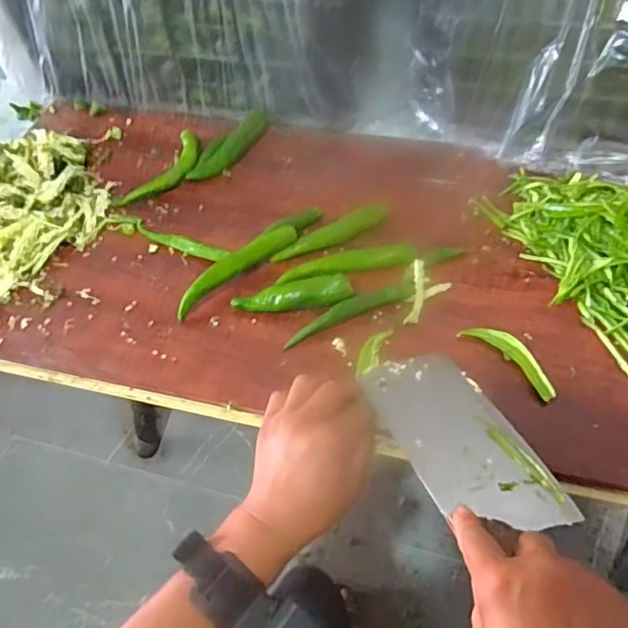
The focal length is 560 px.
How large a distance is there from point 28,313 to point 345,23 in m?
0.442

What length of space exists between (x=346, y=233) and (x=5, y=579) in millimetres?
1008

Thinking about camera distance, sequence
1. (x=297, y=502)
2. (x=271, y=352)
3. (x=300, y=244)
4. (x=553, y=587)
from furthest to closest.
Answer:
1. (x=300, y=244)
2. (x=271, y=352)
3. (x=297, y=502)
4. (x=553, y=587)

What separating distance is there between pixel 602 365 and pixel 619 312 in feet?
0.179

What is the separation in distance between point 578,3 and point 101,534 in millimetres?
1189

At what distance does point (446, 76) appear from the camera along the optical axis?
0.589 m

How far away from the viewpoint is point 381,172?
65.0cm

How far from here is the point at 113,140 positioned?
70.9 centimetres

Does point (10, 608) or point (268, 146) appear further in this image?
point (10, 608)

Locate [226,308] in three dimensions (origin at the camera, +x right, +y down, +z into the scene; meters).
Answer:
(-0.083, -0.005, 0.533)

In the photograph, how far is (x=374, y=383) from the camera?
1.497 ft

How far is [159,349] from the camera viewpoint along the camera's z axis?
513mm

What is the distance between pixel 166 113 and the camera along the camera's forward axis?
28.95 inches

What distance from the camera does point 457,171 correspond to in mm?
636

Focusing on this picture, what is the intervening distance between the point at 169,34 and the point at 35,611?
1046 millimetres

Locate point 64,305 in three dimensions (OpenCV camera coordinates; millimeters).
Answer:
(-243, -8, 547)

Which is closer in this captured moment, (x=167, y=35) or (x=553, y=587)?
(x=553, y=587)

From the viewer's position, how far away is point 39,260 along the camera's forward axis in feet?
1.912

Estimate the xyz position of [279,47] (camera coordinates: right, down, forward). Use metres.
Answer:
(-0.039, -0.302, 0.634)

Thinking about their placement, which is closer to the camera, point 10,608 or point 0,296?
point 0,296

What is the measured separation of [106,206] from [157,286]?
0.136 m

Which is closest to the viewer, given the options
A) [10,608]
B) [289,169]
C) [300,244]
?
[300,244]

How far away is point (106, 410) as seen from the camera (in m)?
1.263
